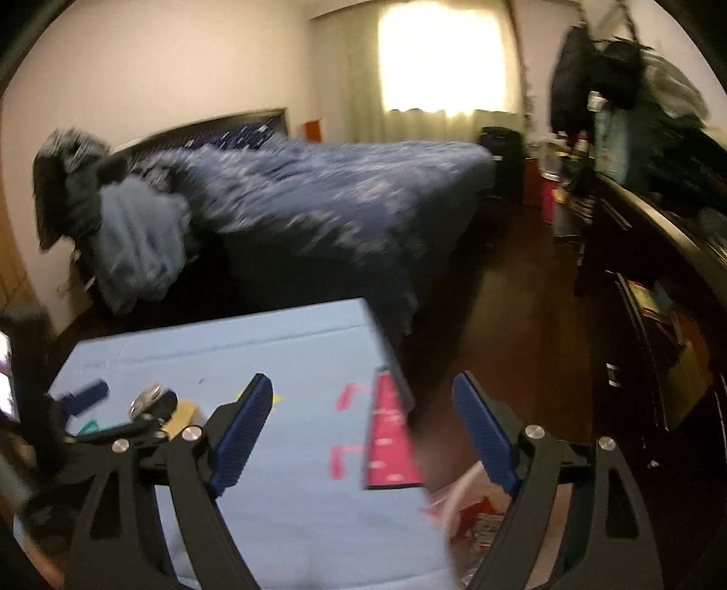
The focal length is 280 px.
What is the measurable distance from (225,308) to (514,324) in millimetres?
1096

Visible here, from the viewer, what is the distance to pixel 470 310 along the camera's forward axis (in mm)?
1124

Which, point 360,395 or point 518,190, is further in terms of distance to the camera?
point 518,190

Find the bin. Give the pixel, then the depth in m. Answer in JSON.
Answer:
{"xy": [459, 495], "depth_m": 0.217}

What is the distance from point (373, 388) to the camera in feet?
0.809

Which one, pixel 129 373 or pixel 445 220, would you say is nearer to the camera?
pixel 129 373

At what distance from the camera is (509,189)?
222.4 cm

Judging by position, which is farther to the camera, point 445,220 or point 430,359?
point 430,359

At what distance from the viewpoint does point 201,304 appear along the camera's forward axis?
31.16 inches

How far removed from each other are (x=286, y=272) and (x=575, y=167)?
1607 mm

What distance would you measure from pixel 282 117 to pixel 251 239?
103.13 inches

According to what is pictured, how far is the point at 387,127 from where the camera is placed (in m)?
2.754

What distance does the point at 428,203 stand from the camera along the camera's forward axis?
65.1 cm

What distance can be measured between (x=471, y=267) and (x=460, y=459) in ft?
3.411

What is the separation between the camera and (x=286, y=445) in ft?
0.660

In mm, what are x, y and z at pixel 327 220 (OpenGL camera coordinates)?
(-73, 161, -532)

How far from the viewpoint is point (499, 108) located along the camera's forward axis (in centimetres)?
205.2

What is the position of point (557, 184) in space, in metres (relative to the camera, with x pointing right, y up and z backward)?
(1.492, 0.909, -1.641)
